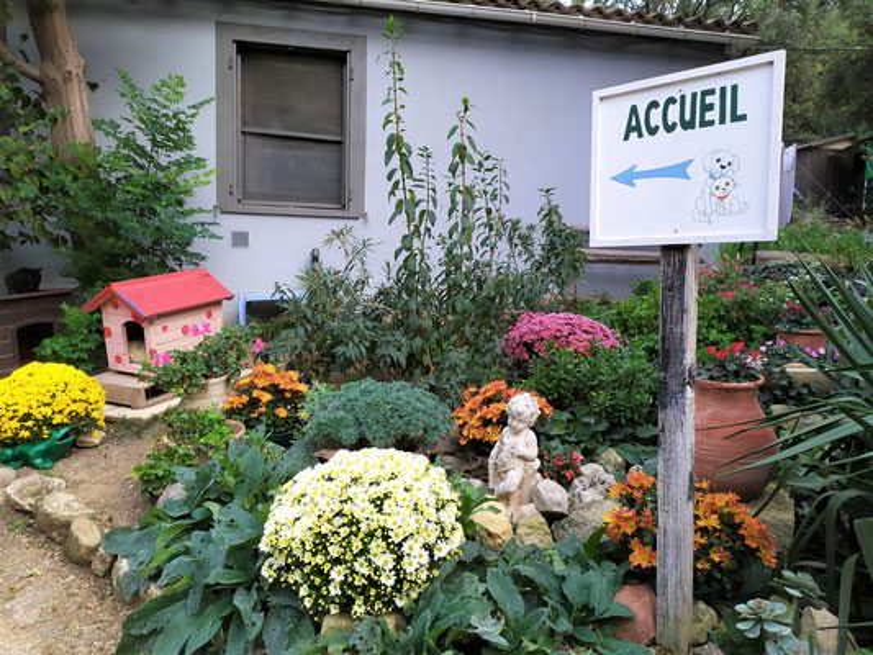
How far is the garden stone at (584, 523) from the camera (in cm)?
281.4
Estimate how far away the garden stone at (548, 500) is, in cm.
290.8
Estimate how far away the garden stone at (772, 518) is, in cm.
272.7
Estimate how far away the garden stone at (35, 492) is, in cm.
343.2
